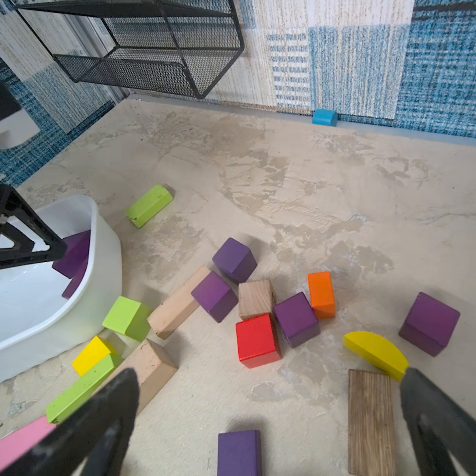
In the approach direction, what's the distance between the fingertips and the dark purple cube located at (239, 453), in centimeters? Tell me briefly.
Something like 4.4 cm.

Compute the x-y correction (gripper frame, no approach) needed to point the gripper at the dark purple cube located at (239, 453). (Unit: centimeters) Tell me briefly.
Shift it 2.3 cm to the left and 12.8 cm down.

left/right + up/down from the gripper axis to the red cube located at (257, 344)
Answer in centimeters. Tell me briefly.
Shift 1.2 cm to the left and 8.2 cm down.

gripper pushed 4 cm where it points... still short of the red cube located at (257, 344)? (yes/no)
Yes

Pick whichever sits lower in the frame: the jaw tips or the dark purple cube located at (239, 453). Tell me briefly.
In the frame, the dark purple cube located at (239, 453) appears lower than the jaw tips.

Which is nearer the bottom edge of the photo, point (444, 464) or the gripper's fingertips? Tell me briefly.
Point (444, 464) is closer to the bottom edge than the gripper's fingertips.

